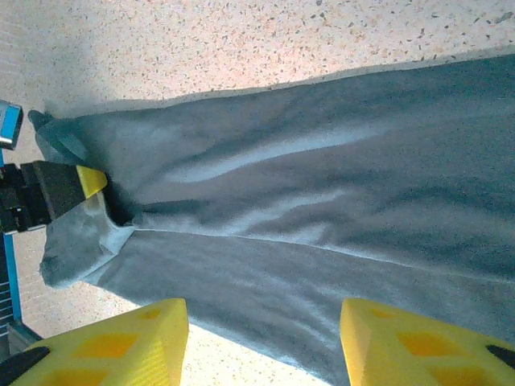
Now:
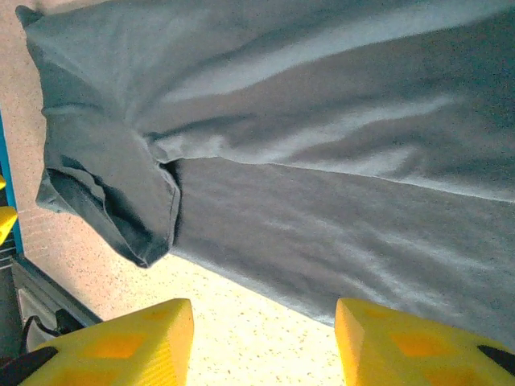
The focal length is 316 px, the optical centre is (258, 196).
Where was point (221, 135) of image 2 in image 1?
[195, 214]
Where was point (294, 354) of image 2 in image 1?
out of view
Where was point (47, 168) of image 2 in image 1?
[51, 239]
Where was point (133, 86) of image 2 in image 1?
[126, 176]
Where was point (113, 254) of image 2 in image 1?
[109, 315]
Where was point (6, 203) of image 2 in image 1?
[6, 272]
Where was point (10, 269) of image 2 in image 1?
[6, 337]
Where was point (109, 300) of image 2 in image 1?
hidden
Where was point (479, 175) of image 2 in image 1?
[371, 242]
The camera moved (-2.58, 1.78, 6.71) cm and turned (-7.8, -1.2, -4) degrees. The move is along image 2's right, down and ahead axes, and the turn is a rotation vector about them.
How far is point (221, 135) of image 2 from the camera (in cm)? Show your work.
In image 1: (195, 214)
Lens distortion: small
Without the rotation = (195, 214) rotated by (7.8, 1.2, 4) degrees = (202, 167)
Disparity in y = 167 - 135 = 32 px
Pixels from centre = 167 - 196 = -29 px
Depth = (focal length * move down - pixels from centre * move ahead) / disparity = (316 * 1.78 - (-29) * 6.71) / 32 = (562.48 - (-194.59)) / 32 = 757.07 / 32 = 23.7 cm
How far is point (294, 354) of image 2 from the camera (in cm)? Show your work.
In image 1: out of view, so can't triangulate
Depth: about 24.4 cm
